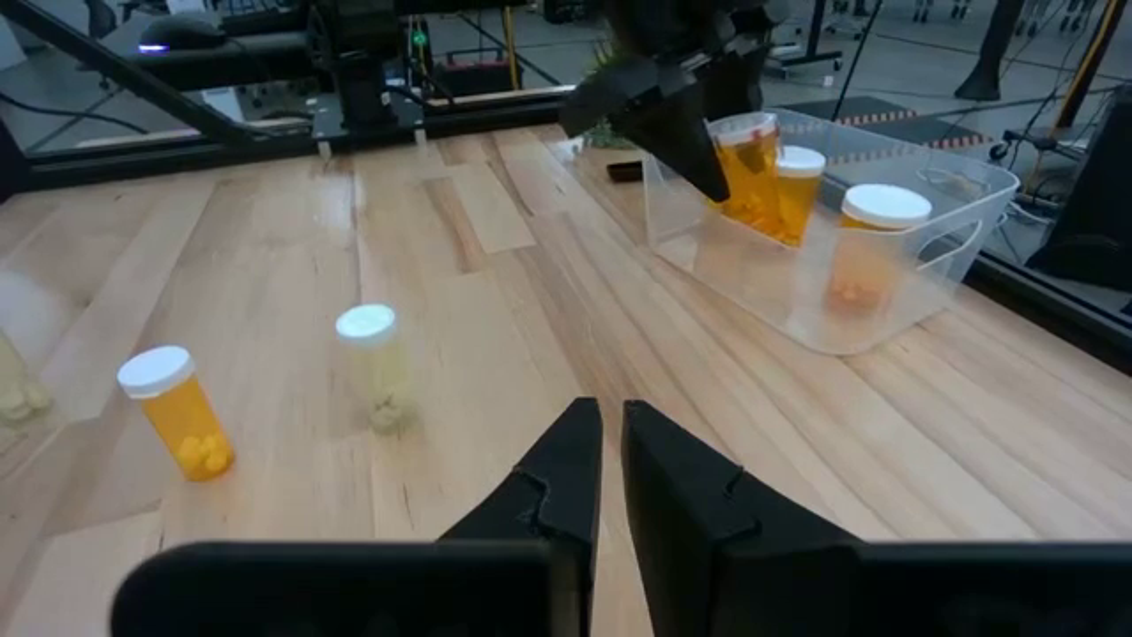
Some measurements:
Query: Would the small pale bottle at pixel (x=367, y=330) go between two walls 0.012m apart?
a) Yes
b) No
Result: b
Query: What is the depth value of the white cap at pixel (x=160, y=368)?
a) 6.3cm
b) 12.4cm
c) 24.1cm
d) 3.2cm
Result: c
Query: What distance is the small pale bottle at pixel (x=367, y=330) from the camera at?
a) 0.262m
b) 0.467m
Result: a
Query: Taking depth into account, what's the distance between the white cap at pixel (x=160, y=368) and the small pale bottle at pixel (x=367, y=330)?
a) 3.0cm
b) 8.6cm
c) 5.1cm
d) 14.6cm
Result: b
